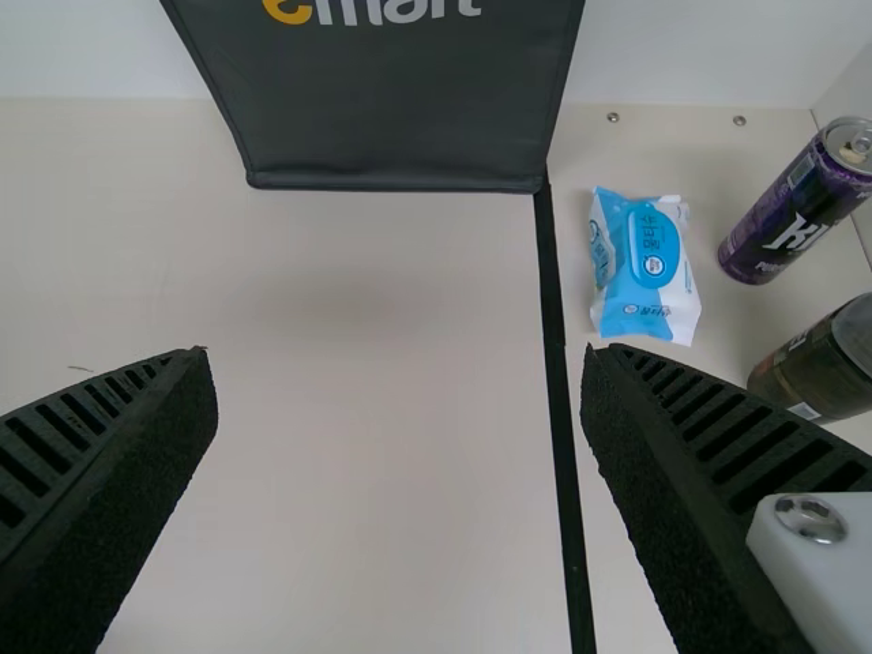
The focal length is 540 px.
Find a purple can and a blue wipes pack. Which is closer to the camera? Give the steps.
Purple can: pixel (824, 183), depth ≈ 38.4 cm
Blue wipes pack: pixel (646, 296), depth ≈ 43.9 cm
Compare the depths: 38.4 < 43.9
Closer: purple can
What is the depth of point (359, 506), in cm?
41.3
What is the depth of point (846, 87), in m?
0.548
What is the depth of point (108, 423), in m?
0.086
